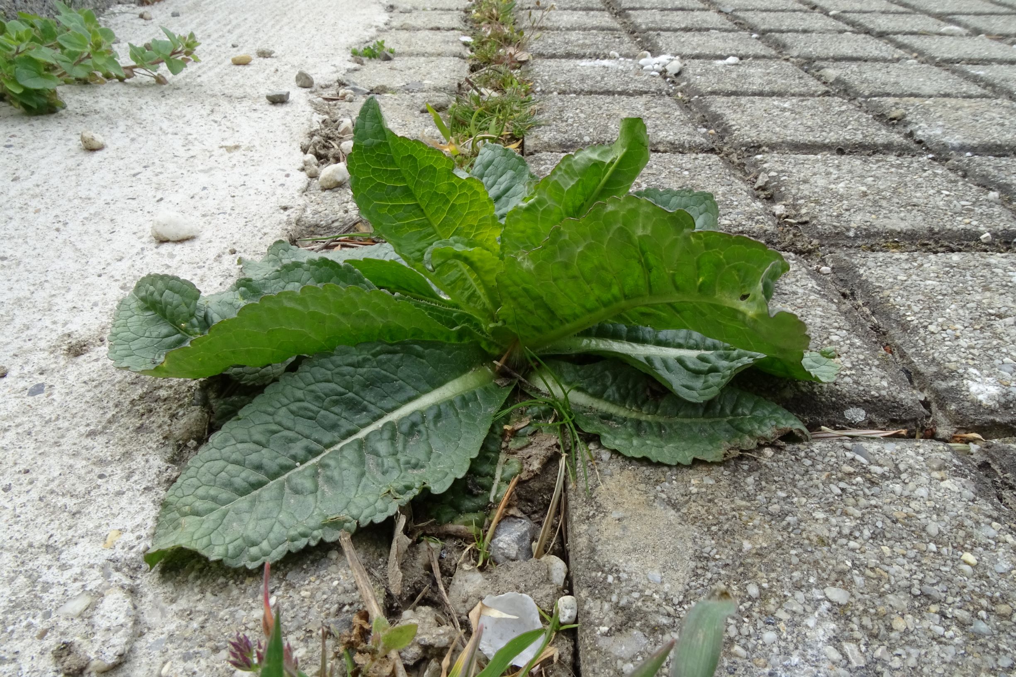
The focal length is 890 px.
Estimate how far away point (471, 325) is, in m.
0.464
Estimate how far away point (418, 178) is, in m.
0.431
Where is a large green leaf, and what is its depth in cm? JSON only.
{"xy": [331, 449], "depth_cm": 39.9}
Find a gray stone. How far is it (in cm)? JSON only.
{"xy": [797, 123], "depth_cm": 75.8}
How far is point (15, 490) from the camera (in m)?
0.394
